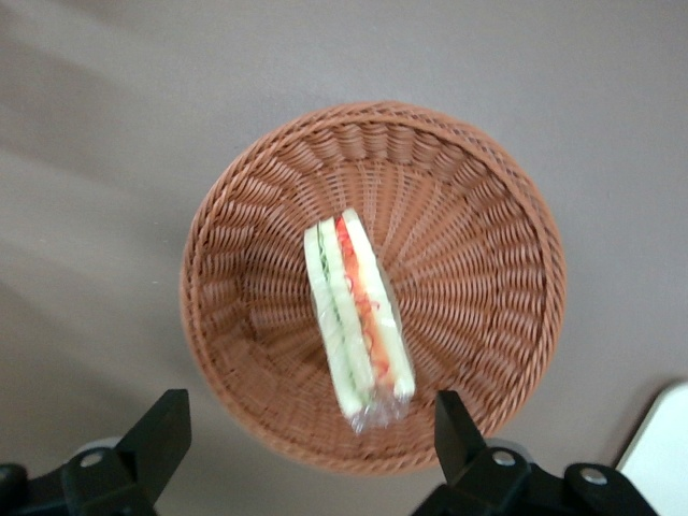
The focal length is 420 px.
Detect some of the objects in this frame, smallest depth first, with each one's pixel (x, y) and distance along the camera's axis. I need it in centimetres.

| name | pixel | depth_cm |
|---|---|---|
| wrapped sandwich | [369, 362] | 26.0 |
| brown wicker basket | [469, 247] | 34.8 |
| white plastic object | [656, 460] | 39.8 |

